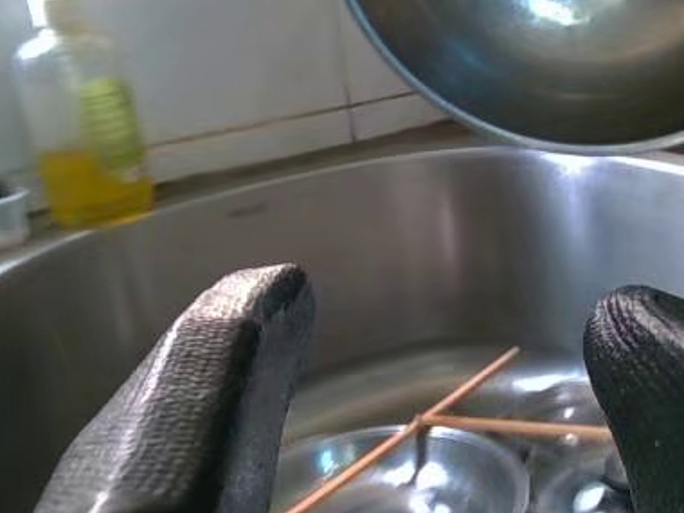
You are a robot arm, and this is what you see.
Input: Please report the distance between the lens and the spot at (128, 251). Answer in centimetres. Answer in a sentence.
Output: The distance between the lens and the spot at (128, 251) is 51.2 cm.
Input: Please compare the spot at (45, 269) and the spot at (629, 427) and say which is nearer to the camera. Answer in a sentence.
Output: Weighing the spot at (45, 269) against the spot at (629, 427) for camera distance, the nearer is the spot at (629, 427).
Input: In terms of depth, which comes first from the camera: the spot at (220, 389) or the spot at (598, 47)? Answer in a sentence.
Output: In this photo, of the spot at (220, 389) and the spot at (598, 47), the one closer to the camera is the spot at (220, 389).
Input: Tell me which of the spot at (636, 20) and the spot at (78, 485) is more distant from the lens. Answer in a sentence.
Output: Between the spot at (636, 20) and the spot at (78, 485), the one lying at greater depth is the spot at (636, 20).
Input: Report the point-to-point distance between the spot at (45, 269) and the spot at (636, 20). Answer in centimetres. Answer in a sentence.
Output: The distance separating the spot at (45, 269) and the spot at (636, 20) is roughly 38.2 cm.
